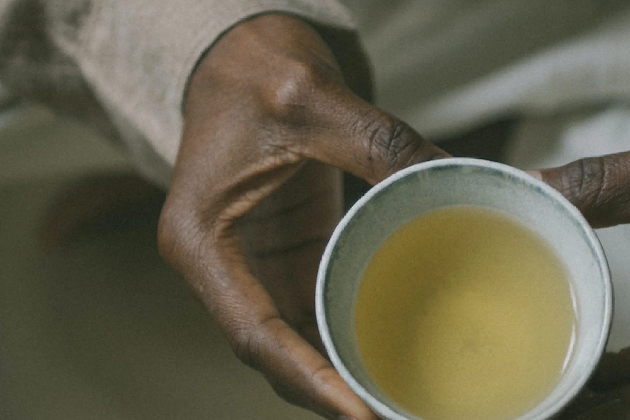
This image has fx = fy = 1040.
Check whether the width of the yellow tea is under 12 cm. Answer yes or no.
Yes.
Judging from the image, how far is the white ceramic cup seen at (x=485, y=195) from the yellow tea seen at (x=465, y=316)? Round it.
Roughly 4 cm.
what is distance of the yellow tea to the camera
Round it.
Roughly 33 cm.
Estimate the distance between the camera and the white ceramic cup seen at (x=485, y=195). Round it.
Roughly 31 cm.
